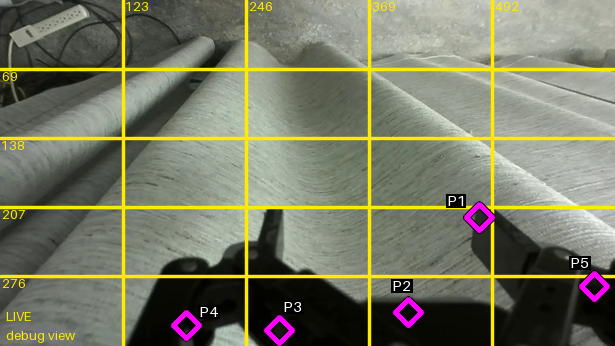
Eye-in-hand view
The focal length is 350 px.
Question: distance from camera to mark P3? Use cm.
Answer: 9.8

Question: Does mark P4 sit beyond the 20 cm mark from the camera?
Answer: nope

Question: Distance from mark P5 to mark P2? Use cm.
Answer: 6.5

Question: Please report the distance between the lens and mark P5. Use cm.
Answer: 11.0

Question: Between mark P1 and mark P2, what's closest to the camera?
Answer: mark P2

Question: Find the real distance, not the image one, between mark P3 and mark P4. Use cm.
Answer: 2.5

